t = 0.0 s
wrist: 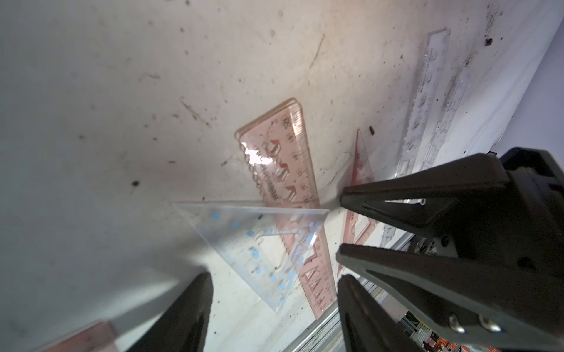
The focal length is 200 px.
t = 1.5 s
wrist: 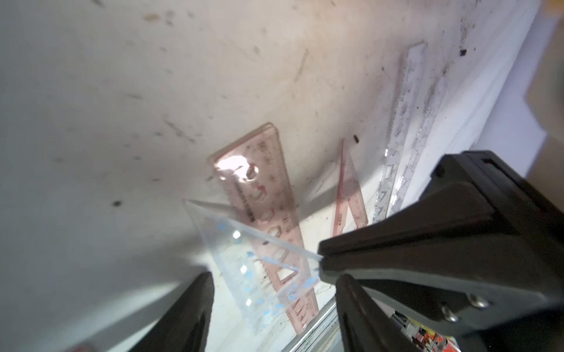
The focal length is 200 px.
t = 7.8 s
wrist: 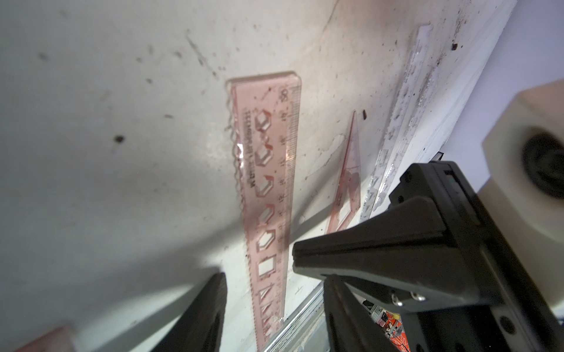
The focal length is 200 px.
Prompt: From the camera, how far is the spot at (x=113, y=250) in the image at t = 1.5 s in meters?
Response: Roughly 0.07 meters.

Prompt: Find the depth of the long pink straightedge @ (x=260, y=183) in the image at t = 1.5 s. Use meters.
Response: Roughly 0.09 meters.

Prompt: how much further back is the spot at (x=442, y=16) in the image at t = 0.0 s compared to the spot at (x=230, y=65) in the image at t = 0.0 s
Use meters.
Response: Roughly 0.06 meters.

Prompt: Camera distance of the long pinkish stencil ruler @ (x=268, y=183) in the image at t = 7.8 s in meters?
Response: Roughly 0.09 meters.

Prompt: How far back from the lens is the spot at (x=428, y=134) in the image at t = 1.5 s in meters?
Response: Roughly 0.22 meters.

